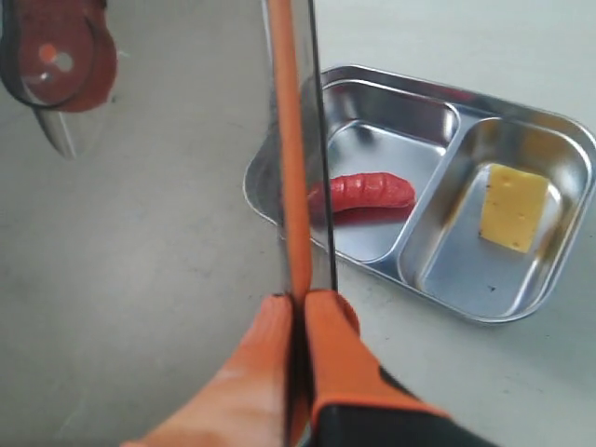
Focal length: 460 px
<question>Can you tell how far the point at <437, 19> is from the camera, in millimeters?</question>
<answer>I'd say 457 mm.</answer>
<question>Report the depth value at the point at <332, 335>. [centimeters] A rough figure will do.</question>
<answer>I'd say 9 cm.</answer>
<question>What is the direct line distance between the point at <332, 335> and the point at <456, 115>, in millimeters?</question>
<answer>That's roughly 279 mm.</answer>
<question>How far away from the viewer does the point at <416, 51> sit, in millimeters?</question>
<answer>The point at <416, 51> sits about 445 mm away.</answer>
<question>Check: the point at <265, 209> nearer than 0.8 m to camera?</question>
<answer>Yes</answer>
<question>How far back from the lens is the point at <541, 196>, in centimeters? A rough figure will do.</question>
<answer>The depth is 28 cm.</answer>
